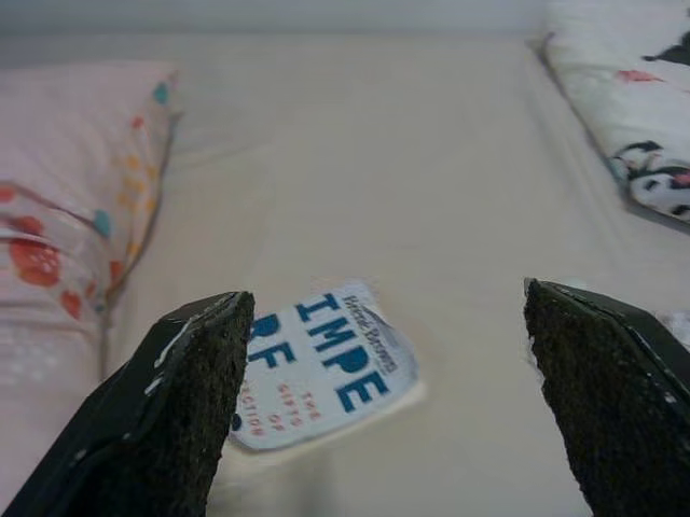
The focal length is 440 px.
[request] Nearer to camera: point (147,307), or point (231,360)?
[reply] Point (231,360)
[request] the depth at point (37,233)? Use centimeters.
[reply] 33.8cm
[request] How much distance separates the camera from point (618,477)? Use centimeters.
[reply] 7.0cm
[request] Work out whether point (174,125) or point (551,234) is the more distant one.
[reply] Point (174,125)
[request] How distant is point (147,307) from point (551,234)? Use centimeters.
[reply] 45.6cm
[request] Under 25cm from the camera, point (87,293)?
[reply] No
